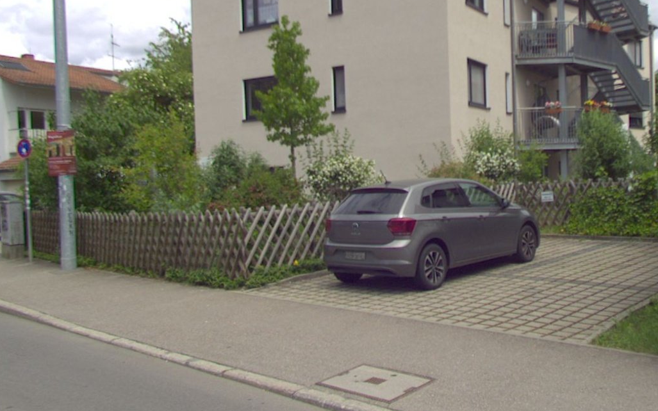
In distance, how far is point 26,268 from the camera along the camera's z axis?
1405 centimetres

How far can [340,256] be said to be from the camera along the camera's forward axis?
8.59 m

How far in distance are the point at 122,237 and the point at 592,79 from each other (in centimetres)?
1816

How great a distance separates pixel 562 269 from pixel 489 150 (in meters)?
5.78

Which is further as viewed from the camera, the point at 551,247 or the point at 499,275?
the point at 551,247

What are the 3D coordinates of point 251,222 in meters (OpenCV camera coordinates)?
(-1.11, 0.24, 9.49)

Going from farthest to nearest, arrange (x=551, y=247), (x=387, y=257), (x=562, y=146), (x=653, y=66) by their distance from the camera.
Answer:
(x=653, y=66)
(x=562, y=146)
(x=551, y=247)
(x=387, y=257)

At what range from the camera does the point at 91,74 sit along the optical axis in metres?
47.0

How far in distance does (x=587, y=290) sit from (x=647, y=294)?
69 cm

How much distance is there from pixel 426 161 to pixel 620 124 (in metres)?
5.29

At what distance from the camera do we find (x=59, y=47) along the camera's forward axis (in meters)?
12.7

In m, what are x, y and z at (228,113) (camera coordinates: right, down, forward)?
(-3.19, -2.89, 21.05)

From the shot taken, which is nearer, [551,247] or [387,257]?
[387,257]

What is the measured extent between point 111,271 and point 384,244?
6.31 m

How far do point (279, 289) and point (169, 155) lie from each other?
456 cm

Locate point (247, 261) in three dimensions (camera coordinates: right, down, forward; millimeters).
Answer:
(-1152, 782, 9407)

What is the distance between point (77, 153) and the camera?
1370cm

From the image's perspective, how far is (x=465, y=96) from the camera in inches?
682

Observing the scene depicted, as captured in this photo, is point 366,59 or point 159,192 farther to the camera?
point 366,59

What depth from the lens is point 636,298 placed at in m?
6.95

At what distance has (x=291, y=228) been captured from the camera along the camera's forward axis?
9.92 m

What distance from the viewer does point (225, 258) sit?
9.65 m

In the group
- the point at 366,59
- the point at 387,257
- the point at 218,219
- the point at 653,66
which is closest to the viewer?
the point at 387,257
